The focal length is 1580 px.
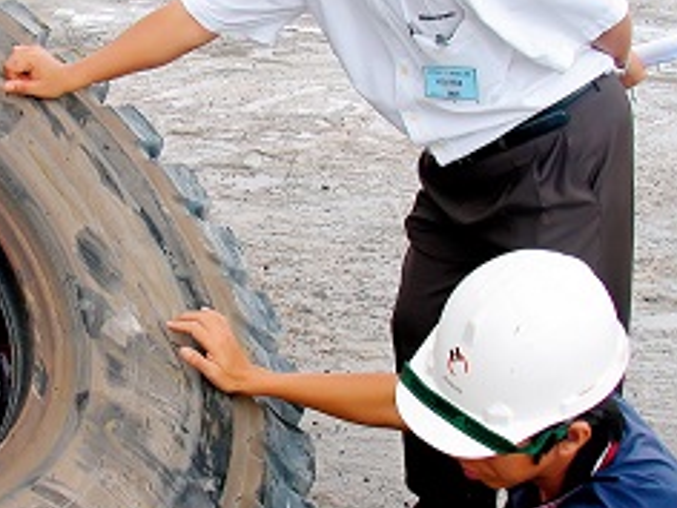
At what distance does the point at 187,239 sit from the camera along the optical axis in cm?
315

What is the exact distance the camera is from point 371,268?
5217 millimetres

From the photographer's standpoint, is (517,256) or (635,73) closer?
(517,256)

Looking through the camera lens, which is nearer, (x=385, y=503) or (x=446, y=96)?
(x=446, y=96)

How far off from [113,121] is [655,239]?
117 inches

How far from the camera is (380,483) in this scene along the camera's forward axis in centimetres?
389

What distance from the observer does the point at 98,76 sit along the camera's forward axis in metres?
3.16

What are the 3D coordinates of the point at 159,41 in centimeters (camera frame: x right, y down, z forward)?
(-37, -44, 324)

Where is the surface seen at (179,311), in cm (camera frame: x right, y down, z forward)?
(-30, 11, 296)

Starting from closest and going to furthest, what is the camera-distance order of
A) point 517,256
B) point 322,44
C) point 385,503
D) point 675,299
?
point 517,256 → point 385,503 → point 675,299 → point 322,44

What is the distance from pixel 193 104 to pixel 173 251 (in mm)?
4238

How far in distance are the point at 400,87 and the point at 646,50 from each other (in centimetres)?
74

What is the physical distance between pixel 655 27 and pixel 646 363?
20.2 ft

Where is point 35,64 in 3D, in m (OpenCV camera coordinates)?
(-0.60, -0.38, 3.10)

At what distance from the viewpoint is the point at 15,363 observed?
291 cm

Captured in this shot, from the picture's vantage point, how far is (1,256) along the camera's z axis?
2.98 meters

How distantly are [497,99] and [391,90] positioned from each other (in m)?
0.23

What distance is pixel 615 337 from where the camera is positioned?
7.40 ft

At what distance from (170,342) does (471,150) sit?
2.26ft

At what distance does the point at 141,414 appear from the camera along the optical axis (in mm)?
2727

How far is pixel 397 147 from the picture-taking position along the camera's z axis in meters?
6.72

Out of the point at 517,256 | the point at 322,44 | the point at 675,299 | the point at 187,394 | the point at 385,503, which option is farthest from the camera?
the point at 322,44

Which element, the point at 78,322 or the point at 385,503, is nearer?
the point at 78,322
